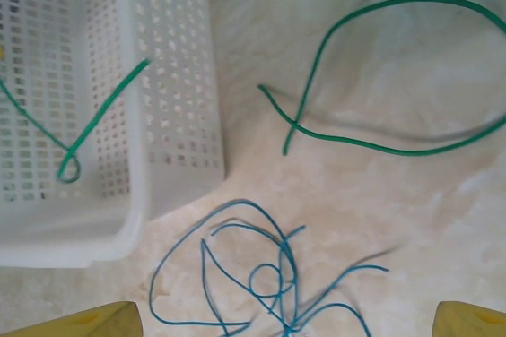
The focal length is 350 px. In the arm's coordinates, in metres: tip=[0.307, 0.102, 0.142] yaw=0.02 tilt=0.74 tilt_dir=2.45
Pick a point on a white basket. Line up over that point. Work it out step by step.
White basket: pixel (76, 27)
Going straight down, the gripper lands at: (416, 247)
Gap right in the picture ≈ -0.357 m
Gap up in the picture ≈ 0.214 m
Picture right, in the arm's axes = (cos(yaw), sin(yaw)) = (cos(0.02), sin(0.02)) = (1.000, 0.020)
Picture up, in the arm's axes = (-sin(yaw), cos(yaw)) = (-0.020, 1.000)
Move = gap right × picture right + gap up × picture up = -0.357 × (1.000, 0.020) + 0.214 × (-0.020, 1.000) = (-0.361, 0.207) m
Goal = tip + move = (0.307, 0.102) + (-0.361, 0.207) = (-0.054, 0.309) m
Distance to move = √((-0.361)² + 0.207²) = 0.416 m
Already lined up (within 0.02 m)? 0.416 ≥ 0.02, so no
